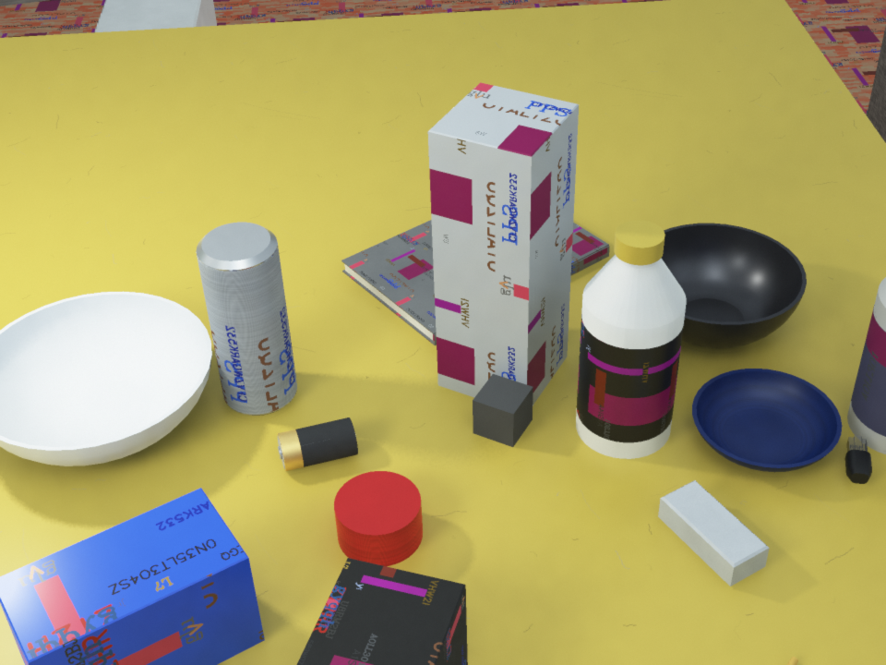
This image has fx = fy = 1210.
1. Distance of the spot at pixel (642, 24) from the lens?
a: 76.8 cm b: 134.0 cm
b
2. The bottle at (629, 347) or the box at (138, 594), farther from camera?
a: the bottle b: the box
a
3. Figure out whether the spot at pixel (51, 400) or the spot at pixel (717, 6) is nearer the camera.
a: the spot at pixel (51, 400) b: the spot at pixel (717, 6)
a
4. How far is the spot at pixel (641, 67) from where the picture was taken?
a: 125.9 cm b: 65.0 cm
a
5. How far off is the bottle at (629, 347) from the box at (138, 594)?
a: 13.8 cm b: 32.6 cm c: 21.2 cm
b
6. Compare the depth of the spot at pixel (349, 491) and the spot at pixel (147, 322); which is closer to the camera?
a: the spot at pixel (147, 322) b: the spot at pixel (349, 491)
b
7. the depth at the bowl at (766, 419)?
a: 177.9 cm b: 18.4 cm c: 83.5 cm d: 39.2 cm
c
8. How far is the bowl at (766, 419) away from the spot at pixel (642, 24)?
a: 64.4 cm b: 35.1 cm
a
